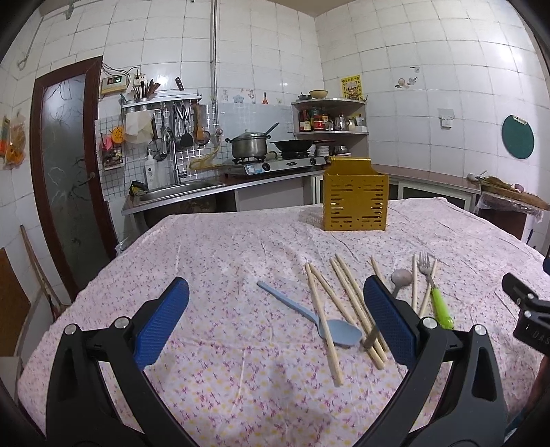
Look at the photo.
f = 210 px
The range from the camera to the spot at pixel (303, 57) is 183.0 centimetres.
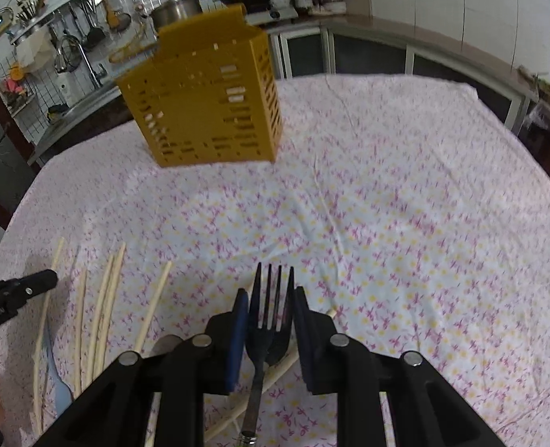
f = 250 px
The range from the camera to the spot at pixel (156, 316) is 16.7 centimetres.
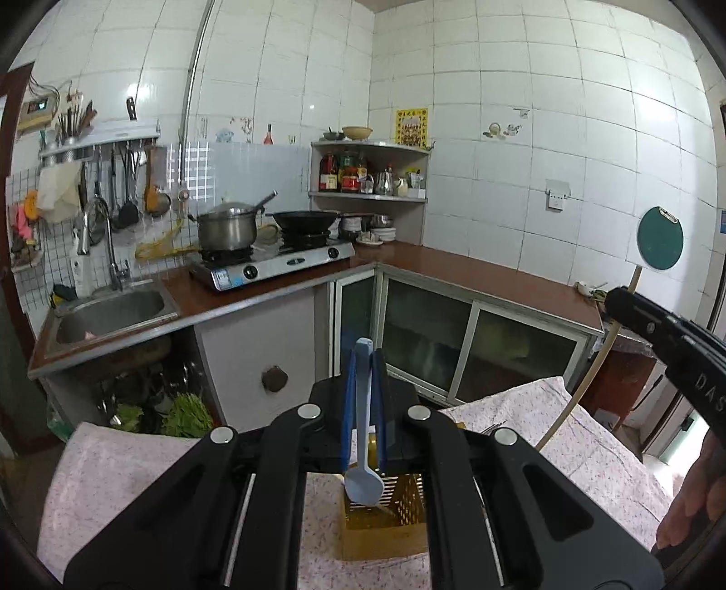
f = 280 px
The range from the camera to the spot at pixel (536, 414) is 44.3 centimetres.
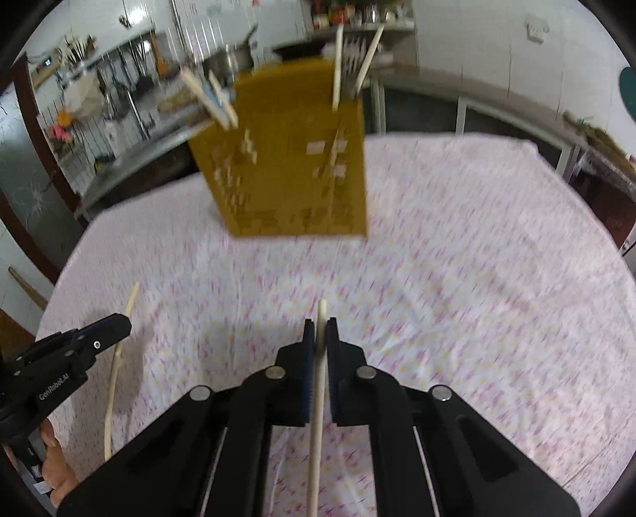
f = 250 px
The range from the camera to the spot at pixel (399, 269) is 20.7 centimetres.
